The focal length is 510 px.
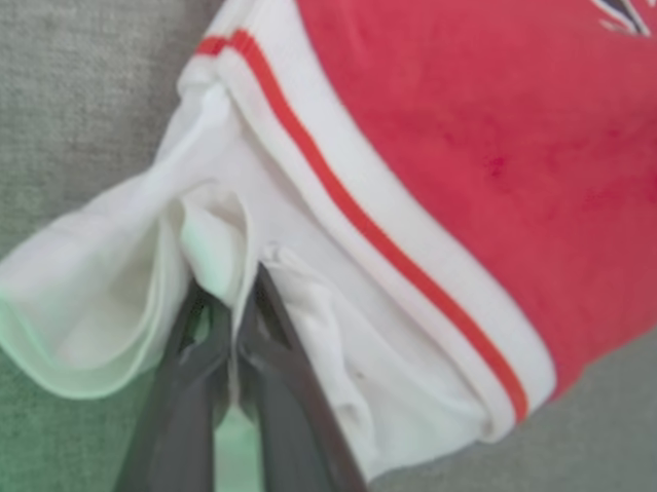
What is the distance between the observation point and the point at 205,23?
8.4cm

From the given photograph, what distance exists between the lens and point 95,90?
77mm

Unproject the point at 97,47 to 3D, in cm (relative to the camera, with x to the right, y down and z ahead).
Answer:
(-3.8, -3.3, 7.6)

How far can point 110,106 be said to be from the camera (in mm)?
78

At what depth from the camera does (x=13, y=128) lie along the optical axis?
71 millimetres

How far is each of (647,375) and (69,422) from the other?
17.8cm

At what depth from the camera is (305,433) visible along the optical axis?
0.07 meters

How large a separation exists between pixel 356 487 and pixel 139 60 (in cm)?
7.1

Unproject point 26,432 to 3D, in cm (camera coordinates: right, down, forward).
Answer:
(-5.2, 3.3, 8.2)

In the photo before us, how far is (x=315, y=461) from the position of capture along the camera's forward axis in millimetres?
64

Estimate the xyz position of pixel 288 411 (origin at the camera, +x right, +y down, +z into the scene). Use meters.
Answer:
(-0.006, 0.022, 0.069)

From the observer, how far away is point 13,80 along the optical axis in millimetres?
70

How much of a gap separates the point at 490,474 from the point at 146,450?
11.3 centimetres

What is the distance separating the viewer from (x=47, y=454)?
85 mm

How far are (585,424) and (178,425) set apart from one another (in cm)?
14.4

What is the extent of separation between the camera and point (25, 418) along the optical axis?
0.08 meters

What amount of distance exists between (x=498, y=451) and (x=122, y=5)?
142 millimetres
